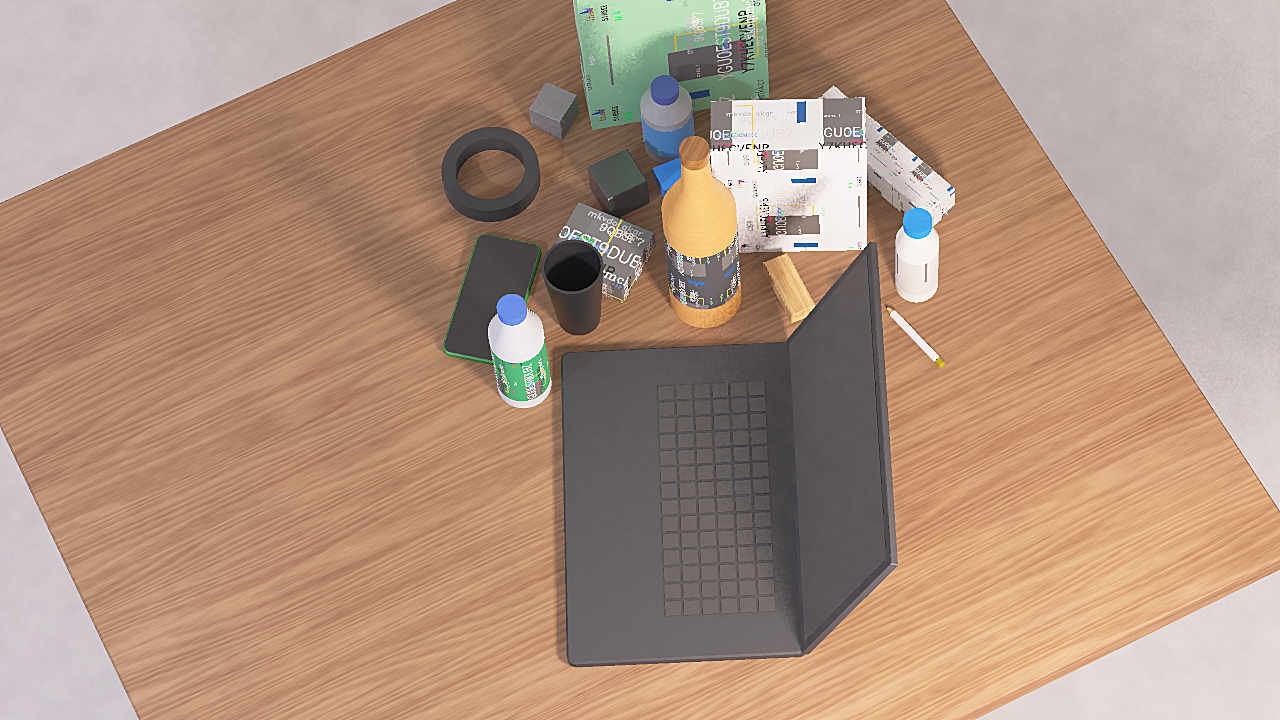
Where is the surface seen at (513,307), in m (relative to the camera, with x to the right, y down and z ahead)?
(-0.128, -0.053, 3.899)

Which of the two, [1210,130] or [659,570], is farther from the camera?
[1210,130]

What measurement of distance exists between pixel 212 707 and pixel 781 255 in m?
0.768

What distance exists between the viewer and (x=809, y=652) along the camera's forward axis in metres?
3.871

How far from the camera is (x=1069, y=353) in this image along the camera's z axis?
13.223ft

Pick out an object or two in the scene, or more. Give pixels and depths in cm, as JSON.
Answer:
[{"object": "laptop", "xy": [728, 489], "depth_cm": 396.2}]

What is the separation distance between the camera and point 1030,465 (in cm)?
397.1

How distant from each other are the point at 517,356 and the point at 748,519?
0.950 feet

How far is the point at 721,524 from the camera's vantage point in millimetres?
3943

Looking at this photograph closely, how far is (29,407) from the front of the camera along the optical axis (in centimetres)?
406.6

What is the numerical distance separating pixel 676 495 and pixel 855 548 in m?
0.256

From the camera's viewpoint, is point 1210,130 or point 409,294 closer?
point 409,294

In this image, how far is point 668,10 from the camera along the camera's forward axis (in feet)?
13.168

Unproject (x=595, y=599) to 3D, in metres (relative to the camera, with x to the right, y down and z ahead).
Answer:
(-0.045, 0.243, 3.912)

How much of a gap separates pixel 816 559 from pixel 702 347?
29.6 centimetres

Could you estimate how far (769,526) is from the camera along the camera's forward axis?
394.0 cm

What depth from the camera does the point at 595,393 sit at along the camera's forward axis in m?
4.024

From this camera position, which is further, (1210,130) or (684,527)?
(1210,130)
